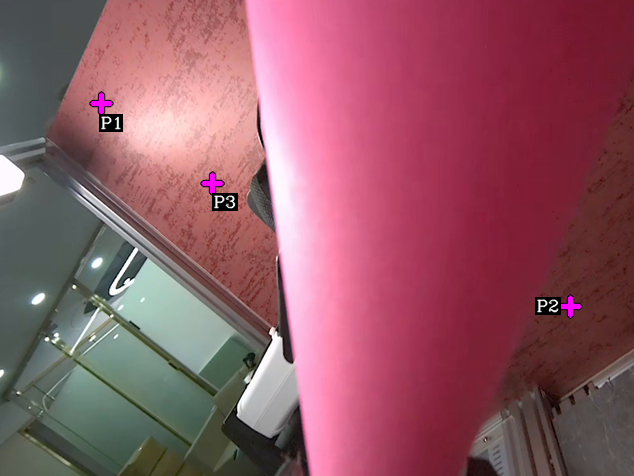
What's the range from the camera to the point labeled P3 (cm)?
Approximately 75.1 centimeters.
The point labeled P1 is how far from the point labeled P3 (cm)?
Approximately 20.9 centimeters.
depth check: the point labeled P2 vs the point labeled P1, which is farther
The point labeled P1.
